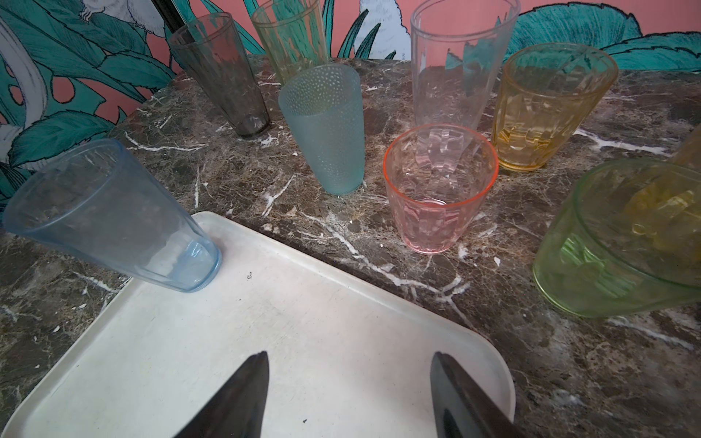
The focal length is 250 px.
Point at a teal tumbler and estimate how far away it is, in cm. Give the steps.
Location: (320, 99)
Edges: (292, 133), (363, 126)
Apparent span = sqrt((363 - 292)**2 + (133 - 126)**2) = 71 px
Actual span ~ 7.0 cm
Distance from the camera = focal length * actual span / apparent span = 250 * 7.0 / 71 = 24.6 cm
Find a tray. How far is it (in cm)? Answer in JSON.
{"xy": [349, 341], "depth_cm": 21.8}
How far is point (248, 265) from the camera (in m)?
0.280
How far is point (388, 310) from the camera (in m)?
0.225
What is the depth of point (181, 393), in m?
0.222
